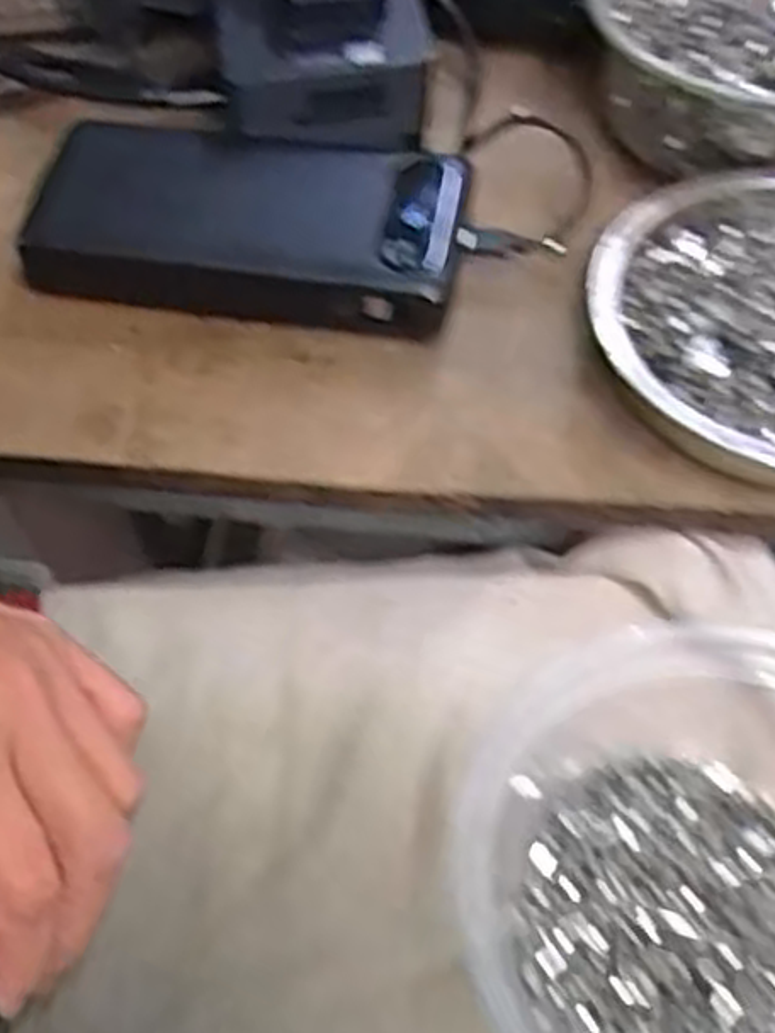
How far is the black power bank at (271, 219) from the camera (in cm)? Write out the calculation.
Edge pixels: (30, 204), (461, 255)
True size: about 15.8 cm
Size in pixels = sqrt((461 - 30)^2 + (255 - 204)^2) = 434 px
Focal length: about 1160 px
Distance = focal length * true size / size in pixels = 1160 * 15.8 / 434 = 42.2 cm
